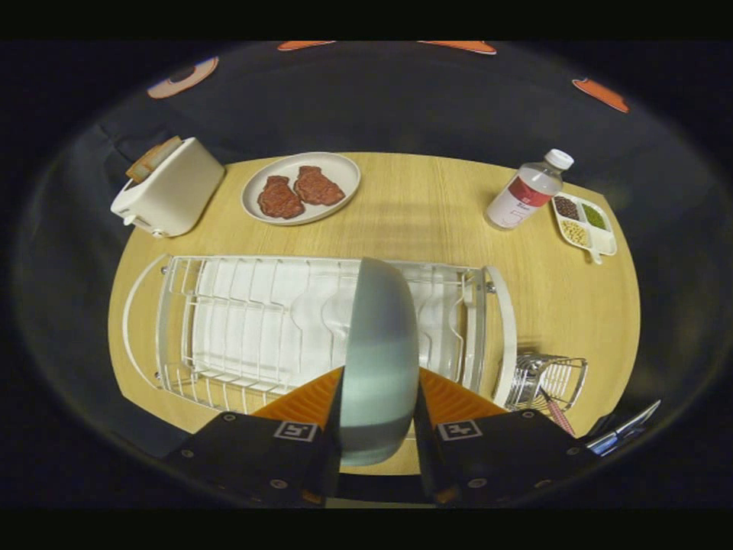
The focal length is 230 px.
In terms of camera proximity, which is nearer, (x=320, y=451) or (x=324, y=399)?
(x=320, y=451)

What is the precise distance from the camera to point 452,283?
300mm

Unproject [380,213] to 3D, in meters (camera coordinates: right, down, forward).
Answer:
(0.022, -0.097, 0.358)

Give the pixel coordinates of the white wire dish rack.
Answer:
(243,320)

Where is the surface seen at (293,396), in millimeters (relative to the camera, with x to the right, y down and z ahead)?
(-37, 59, 100)

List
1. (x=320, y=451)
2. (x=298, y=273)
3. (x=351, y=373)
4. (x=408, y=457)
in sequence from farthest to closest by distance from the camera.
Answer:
(x=298, y=273) > (x=408, y=457) > (x=351, y=373) > (x=320, y=451)

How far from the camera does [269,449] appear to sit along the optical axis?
2.25 inches

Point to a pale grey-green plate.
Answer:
(376, 359)

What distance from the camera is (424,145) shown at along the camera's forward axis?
42.3 centimetres

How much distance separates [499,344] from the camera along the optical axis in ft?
0.93

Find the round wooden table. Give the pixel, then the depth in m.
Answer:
[434, 215], 0.353 m

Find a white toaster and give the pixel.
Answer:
(171,191)

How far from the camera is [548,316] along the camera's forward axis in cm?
29.0

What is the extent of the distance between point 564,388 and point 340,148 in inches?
24.31

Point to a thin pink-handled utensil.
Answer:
[558,416]

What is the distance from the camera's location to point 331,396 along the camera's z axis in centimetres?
10.2

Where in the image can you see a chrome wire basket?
(548,378)

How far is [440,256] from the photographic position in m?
0.33

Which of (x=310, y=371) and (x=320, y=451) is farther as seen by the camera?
(x=310, y=371)

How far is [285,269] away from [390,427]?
0.28 m

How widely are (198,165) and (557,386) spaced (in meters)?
0.77

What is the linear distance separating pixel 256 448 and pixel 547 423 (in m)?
0.11

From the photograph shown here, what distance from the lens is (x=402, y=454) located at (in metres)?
0.23
